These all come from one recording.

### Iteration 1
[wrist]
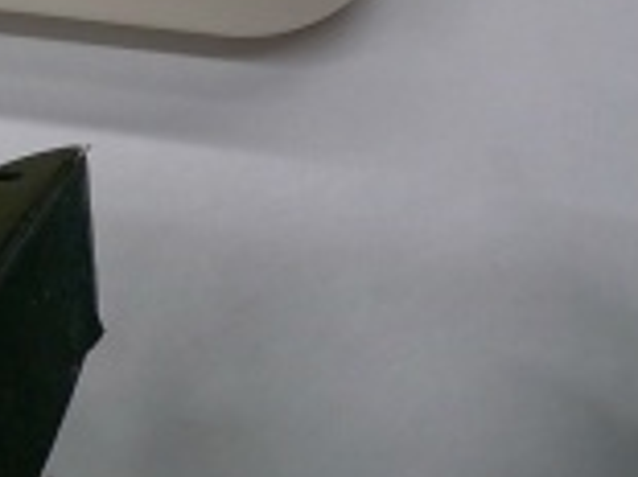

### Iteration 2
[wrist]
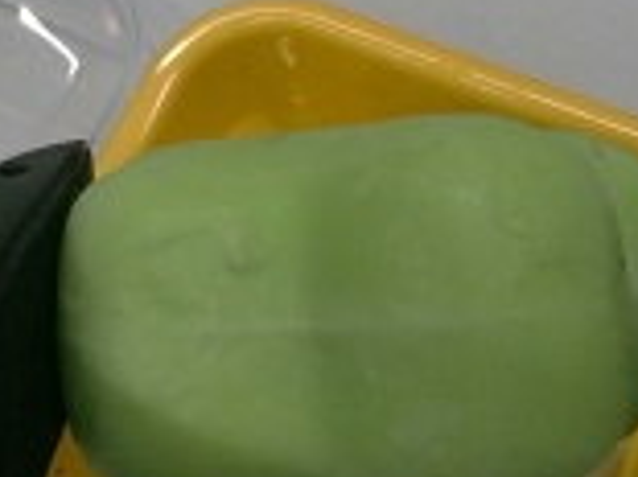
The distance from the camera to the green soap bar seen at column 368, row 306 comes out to 72 mm.
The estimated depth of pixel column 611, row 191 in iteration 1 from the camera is 133 mm.
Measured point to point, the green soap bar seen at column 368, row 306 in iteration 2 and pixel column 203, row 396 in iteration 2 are 16 mm apart.
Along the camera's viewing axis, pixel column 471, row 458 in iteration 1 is 113 mm out.
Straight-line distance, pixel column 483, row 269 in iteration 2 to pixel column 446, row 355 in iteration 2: 7 mm.
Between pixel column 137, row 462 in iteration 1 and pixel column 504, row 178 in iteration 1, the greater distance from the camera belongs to pixel column 504, row 178 in iteration 1.
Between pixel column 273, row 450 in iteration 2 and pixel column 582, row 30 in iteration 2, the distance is 124 mm.
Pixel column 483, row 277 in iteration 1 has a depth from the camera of 126 mm.
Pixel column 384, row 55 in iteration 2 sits 132 mm from the camera.
